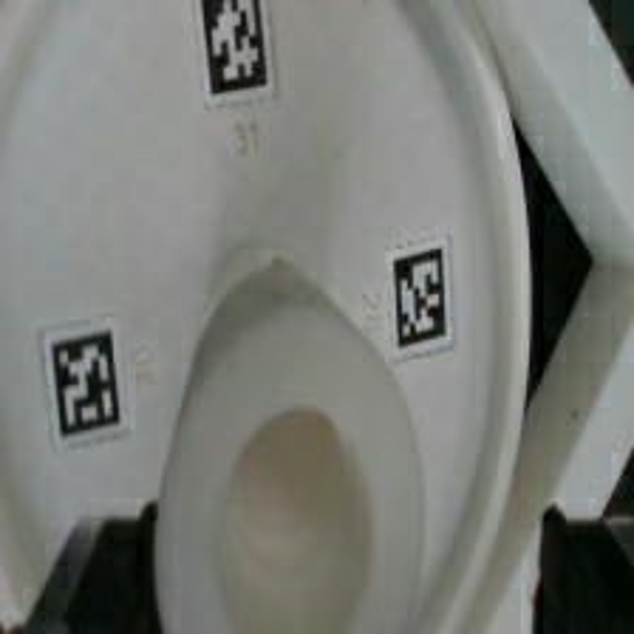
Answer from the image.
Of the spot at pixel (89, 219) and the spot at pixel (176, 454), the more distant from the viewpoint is the spot at pixel (89, 219).
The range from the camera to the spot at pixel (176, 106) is 15 cm.
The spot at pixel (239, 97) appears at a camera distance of 16 cm.
